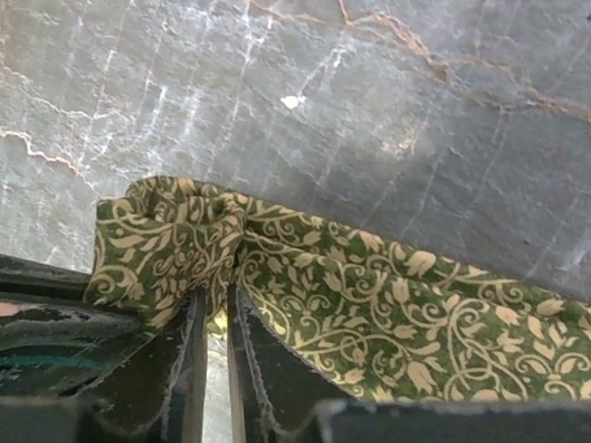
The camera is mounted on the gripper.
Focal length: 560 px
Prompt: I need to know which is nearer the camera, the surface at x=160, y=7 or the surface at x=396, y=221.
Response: The surface at x=396, y=221

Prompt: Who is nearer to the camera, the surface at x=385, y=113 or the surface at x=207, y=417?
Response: The surface at x=385, y=113

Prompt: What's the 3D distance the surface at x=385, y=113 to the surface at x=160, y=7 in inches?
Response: 3.3 inches

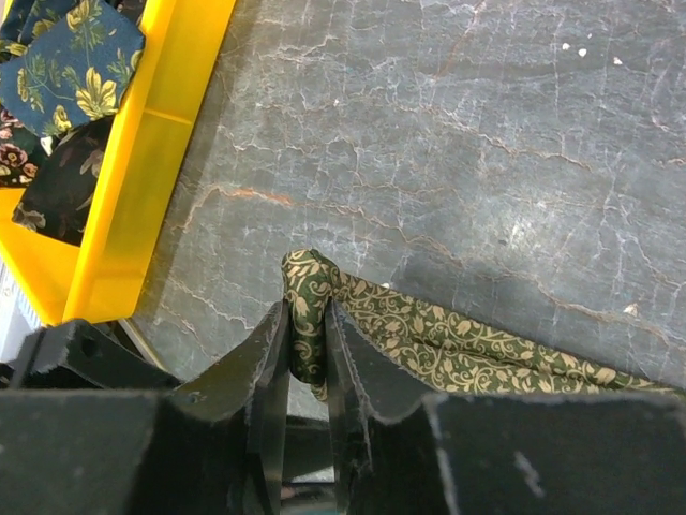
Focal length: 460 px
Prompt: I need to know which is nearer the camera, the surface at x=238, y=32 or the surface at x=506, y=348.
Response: The surface at x=506, y=348

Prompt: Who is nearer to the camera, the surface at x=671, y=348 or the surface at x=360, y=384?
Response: The surface at x=360, y=384

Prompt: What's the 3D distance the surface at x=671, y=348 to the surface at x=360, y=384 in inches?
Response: 5.9 inches

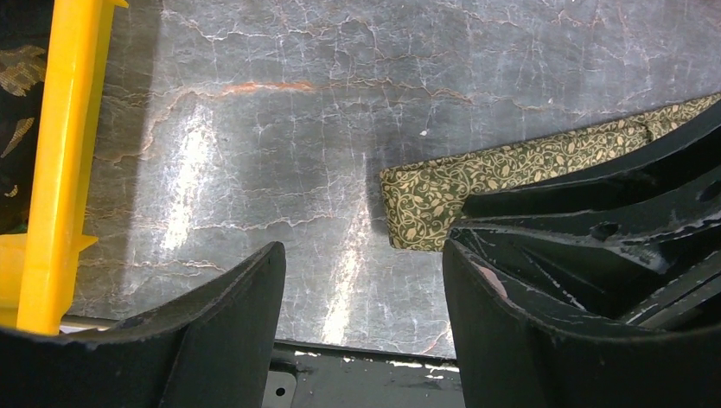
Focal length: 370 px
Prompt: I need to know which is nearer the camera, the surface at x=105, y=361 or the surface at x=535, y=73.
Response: The surface at x=105, y=361

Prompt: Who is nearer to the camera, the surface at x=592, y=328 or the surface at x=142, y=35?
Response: The surface at x=592, y=328

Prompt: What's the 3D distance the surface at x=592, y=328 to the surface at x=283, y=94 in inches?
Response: 8.1 inches

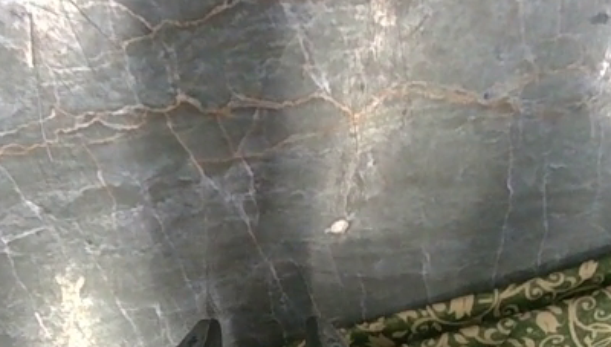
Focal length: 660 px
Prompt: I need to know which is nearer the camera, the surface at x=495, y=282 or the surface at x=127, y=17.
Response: The surface at x=127, y=17

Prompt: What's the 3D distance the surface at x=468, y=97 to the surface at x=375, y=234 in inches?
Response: 1.4 inches

